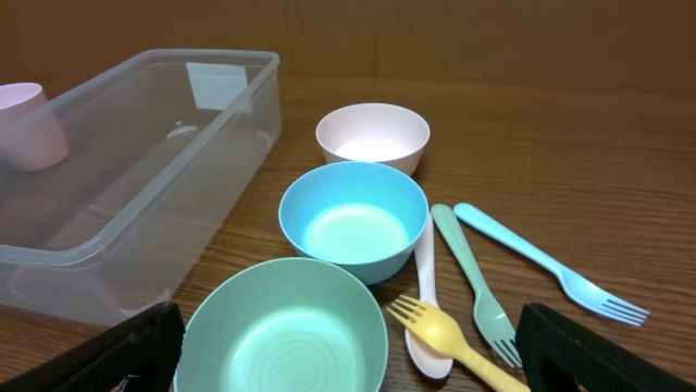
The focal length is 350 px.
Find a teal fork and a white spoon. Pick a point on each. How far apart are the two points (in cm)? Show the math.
Teal fork: pixel (492, 320), depth: about 24.2 cm
White spoon: pixel (433, 364), depth: about 21.9 cm
Offset across the image: about 5.0 cm
Depth offset = 24.2 - 21.9 = 2.3 cm
Total distance = sqrt(offset across the image^2 + depth offset^2) = sqrt(5.0^2 + 2.3^2) = 5.5 cm
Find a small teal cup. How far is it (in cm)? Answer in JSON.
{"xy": [353, 205], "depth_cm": 34.4}
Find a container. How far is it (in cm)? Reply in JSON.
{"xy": [136, 229], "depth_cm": 21.0}
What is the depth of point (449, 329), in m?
0.231
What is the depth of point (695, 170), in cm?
37.2
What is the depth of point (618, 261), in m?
0.287
